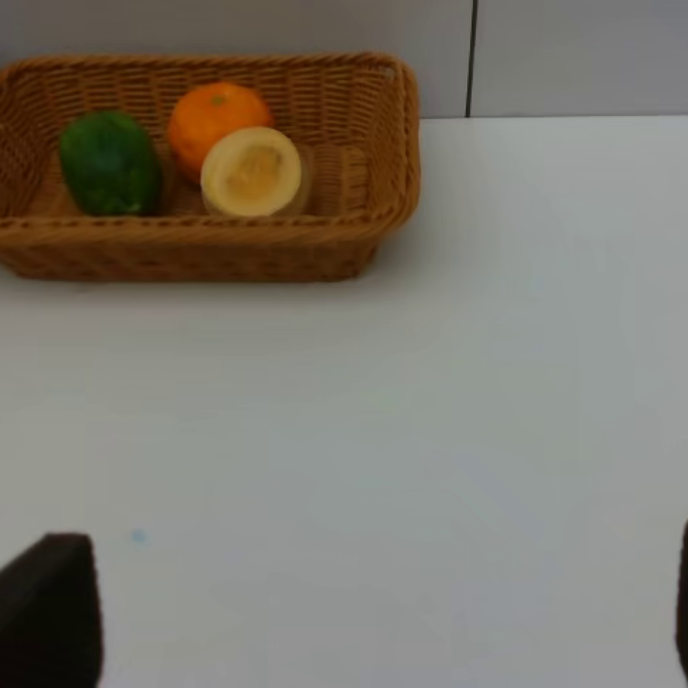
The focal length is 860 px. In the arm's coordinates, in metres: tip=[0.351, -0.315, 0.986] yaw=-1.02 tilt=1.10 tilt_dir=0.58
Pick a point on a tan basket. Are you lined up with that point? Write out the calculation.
Tan basket: at (187, 254)
Spot straight below the gripper: below the picture
Offset right in the picture ≈ -0.115 m
Offset up in the picture ≈ 0.315 m
Picture right, in the arm's axes = (cos(yaw), sin(yaw)) = (cos(-1.02), sin(-1.02)) = (0.523, -0.852)
Picture up, in the arm's axes = (-sin(yaw), cos(yaw)) = (0.852, 0.523)
Move = offset right × picture right + offset up × picture up = -0.115 × (0.523, -0.852) + 0.315 × (0.852, 0.523) = (0.208, 0.263) m
Goal = tip + move = (0.351, -0.315) + (0.208, 0.263) = (0.559, -0.052) m
Distance to move = √(0.208² + 0.263²) = 0.335 m
Lined up (within 0.02 m)? 0.335 ≥ 0.02, so no
